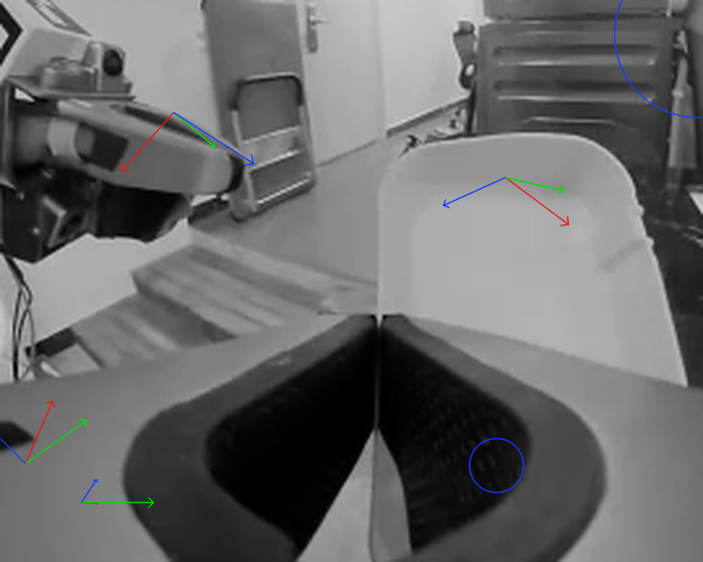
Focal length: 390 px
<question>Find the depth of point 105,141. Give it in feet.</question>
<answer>0.6</answer>
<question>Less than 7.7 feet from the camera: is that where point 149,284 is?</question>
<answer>Yes.</answer>
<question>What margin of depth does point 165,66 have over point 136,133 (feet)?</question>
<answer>4.5</answer>
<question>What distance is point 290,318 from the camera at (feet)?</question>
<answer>4.8</answer>
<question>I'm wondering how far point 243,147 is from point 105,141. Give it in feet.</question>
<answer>5.9</answer>
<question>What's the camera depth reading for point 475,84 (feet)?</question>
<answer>3.1</answer>
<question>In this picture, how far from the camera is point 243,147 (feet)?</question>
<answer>6.0</answer>
